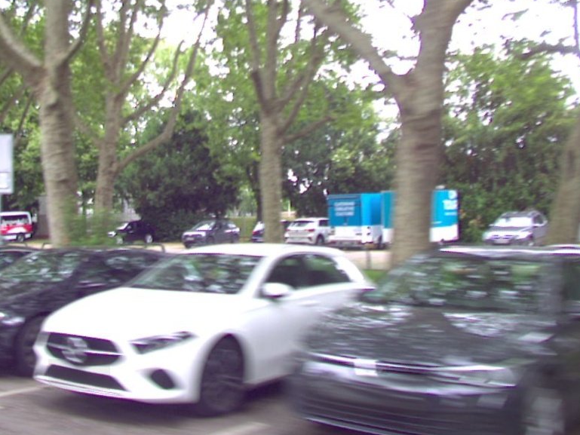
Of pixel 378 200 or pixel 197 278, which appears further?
pixel 378 200

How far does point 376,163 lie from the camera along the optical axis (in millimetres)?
40289

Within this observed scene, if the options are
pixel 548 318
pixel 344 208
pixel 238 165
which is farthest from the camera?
pixel 238 165

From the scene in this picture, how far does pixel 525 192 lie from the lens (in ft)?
119

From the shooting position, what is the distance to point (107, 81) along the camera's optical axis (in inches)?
1090

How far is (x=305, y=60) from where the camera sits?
2193 cm

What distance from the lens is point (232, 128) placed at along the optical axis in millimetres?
43015

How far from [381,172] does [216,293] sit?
3383 centimetres

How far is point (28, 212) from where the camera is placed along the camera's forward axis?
60.2 metres

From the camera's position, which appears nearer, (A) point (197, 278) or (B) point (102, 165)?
(A) point (197, 278)

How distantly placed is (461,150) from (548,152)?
3.82m

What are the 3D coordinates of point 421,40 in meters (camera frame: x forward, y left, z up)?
(10.42, -1.72, 2.32)

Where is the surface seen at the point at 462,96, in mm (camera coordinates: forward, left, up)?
(38875, -8368, 5872)

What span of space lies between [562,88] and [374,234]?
14.4m

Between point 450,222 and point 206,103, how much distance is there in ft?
53.4

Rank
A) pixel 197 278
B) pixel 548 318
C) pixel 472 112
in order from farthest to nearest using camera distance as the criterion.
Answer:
pixel 472 112 → pixel 197 278 → pixel 548 318

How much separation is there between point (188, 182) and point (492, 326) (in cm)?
4276

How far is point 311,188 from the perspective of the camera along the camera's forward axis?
4309 centimetres

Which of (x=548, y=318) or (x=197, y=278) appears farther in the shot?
(x=197, y=278)

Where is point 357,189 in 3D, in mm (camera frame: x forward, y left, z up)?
(40974, -3462, 1448)

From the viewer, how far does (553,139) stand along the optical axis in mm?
36394

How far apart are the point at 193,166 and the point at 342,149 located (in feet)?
37.6

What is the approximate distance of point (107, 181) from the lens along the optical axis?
2404cm
